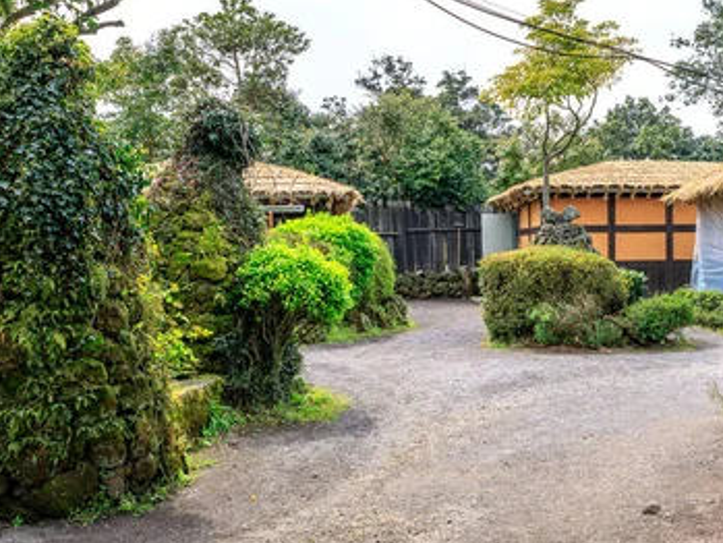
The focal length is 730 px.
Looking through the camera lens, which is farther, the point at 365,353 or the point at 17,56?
the point at 365,353

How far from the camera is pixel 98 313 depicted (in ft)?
16.2

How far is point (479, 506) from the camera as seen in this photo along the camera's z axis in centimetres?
453

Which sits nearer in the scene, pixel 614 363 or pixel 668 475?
pixel 668 475

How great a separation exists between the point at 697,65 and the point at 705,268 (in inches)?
508

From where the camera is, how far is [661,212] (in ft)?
60.2

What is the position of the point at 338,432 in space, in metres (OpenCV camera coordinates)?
(-0.19, 1.45, 6.70)

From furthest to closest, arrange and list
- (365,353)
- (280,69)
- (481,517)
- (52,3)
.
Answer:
1. (280,69)
2. (365,353)
3. (52,3)
4. (481,517)

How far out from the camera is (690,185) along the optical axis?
50.2 feet

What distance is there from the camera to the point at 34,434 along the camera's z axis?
4545 mm

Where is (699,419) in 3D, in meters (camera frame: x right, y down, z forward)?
(3.04, 1.34, 6.26)

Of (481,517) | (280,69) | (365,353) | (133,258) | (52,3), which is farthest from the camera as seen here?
(280,69)

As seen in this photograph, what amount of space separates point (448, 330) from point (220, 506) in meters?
9.39

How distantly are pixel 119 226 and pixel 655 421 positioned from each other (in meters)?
4.74

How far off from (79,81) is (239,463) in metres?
2.98

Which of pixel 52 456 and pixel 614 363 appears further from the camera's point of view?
pixel 614 363

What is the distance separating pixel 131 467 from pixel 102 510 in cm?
33

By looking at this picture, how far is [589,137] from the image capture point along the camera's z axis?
27325 mm

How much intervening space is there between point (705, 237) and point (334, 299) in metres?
12.1

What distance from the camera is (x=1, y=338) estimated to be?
4.58 m

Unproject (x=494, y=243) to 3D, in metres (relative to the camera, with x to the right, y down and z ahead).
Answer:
(4.08, -0.86, 22.07)

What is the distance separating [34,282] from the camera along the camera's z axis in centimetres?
469

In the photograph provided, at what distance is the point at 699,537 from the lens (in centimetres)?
367
